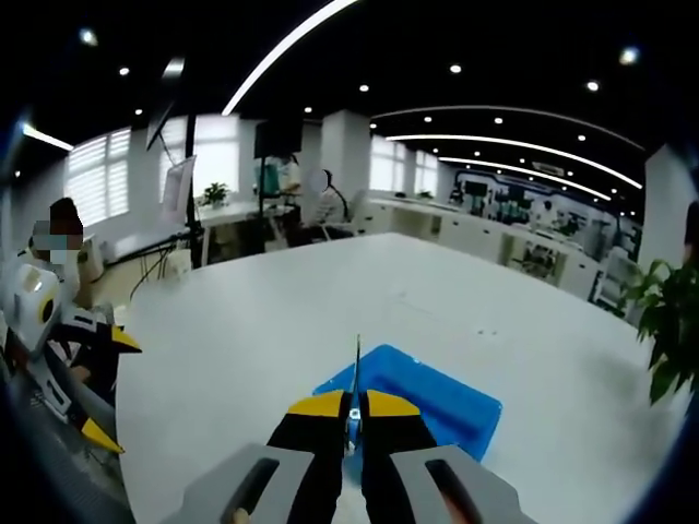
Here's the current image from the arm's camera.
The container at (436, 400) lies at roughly 0.2 meters from the camera.
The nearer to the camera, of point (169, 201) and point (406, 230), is point (169, 201).
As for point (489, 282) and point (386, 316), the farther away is point (489, 282).
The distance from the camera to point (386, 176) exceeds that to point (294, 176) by 2.8 meters.
